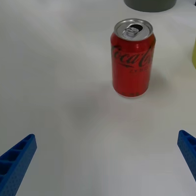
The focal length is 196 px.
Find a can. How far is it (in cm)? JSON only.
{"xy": [132, 58], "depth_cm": 27.1}
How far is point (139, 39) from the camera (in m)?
0.260
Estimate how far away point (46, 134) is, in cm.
29.9
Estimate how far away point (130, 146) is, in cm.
28.7
